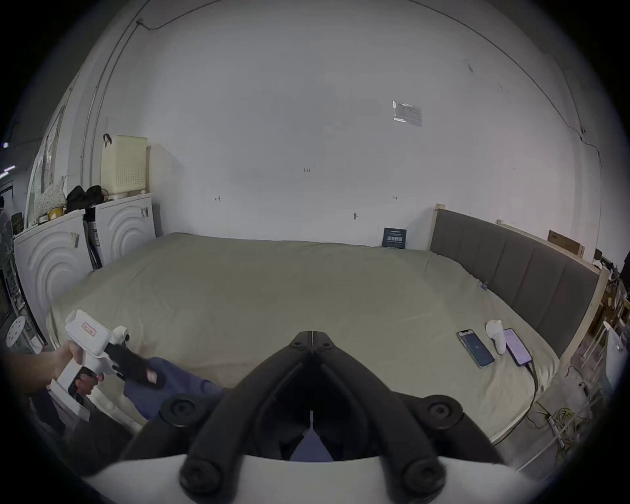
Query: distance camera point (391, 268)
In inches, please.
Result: I'd estimate 33.2 inches.
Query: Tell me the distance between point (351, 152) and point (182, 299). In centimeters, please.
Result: Somewhere around 119.6 centimeters.
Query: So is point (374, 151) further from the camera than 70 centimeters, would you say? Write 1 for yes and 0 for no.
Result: 1
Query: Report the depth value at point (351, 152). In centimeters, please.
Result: Close to 108.3 centimeters.
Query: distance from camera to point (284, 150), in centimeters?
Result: Looks like 108.5 centimeters.
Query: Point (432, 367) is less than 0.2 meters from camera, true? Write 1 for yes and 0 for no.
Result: 0
